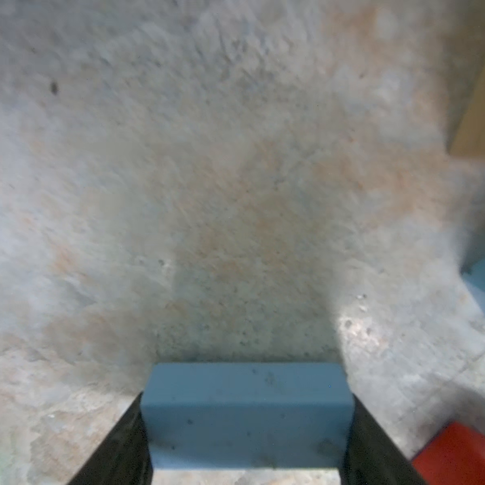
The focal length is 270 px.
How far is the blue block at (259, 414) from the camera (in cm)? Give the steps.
Physical size ≈ 6.1 cm
Opposite edges: (142, 416), (353, 414)
Size in the image = sqrt((353 - 142)^2 + (416 - 414)^2) = 211 px
Depth = focal length * physical size / size in the image = 270 * 6.1 / 211 = 7.8 cm
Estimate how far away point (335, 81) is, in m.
0.068
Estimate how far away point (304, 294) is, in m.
0.086
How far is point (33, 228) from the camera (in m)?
0.085
